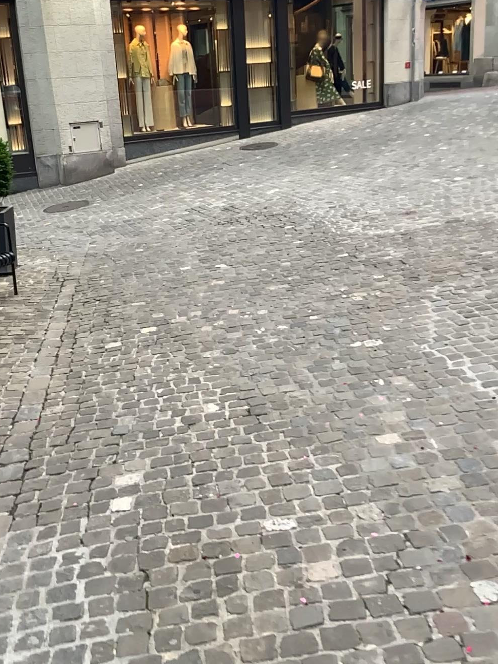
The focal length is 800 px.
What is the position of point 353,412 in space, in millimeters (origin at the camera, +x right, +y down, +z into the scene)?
(470, 359, 3611)

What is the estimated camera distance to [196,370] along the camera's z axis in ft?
14.4

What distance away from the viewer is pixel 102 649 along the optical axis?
7.48 ft

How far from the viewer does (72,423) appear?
3.87m

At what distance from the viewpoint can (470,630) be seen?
219cm

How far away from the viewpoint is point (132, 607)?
244 centimetres

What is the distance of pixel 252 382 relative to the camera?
412cm

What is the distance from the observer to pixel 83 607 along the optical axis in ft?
8.10

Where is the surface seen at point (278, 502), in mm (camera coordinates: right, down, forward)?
(107, 617, 2933)

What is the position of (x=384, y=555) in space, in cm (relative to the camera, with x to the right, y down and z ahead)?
(42, 70, 255)

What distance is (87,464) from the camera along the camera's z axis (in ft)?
11.2

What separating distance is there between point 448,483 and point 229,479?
82 cm

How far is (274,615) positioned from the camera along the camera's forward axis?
7.65ft
